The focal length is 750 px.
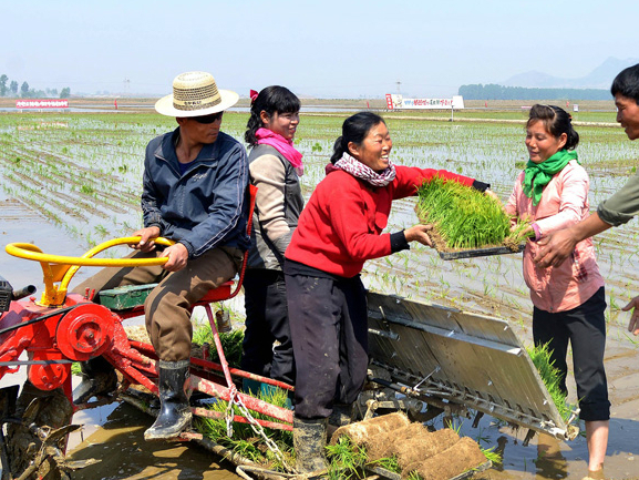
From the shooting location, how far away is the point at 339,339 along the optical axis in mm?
3827

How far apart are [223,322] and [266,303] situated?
1.05m

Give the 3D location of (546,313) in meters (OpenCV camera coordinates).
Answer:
(1.25, 0.40, 4.02)

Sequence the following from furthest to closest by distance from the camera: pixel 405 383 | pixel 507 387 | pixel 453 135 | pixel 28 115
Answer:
pixel 28 115, pixel 453 135, pixel 405 383, pixel 507 387

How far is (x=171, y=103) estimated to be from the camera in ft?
13.7

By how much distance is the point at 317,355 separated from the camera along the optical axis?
3.67m

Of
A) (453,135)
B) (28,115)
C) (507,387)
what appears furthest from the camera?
(28,115)

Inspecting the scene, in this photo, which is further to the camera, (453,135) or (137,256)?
(453,135)

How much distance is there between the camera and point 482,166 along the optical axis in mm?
17330

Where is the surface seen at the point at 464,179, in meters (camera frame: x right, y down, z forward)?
(0.82, -0.34, 4.15)

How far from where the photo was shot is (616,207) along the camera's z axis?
3236mm

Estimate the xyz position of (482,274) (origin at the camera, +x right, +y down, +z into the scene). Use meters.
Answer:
(1.80, 0.38, 8.18)

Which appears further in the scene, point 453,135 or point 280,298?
point 453,135

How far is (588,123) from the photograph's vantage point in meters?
35.1

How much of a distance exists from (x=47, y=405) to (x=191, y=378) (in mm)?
699

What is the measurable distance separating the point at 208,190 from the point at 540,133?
5.65ft

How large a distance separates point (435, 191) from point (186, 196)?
1308mm

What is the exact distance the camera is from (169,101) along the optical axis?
4237 millimetres

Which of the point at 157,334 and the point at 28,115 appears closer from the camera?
the point at 157,334

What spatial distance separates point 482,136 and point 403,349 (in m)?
25.1

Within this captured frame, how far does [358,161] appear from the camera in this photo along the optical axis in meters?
3.57

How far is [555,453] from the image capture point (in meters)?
4.31

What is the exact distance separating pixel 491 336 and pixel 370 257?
738 millimetres
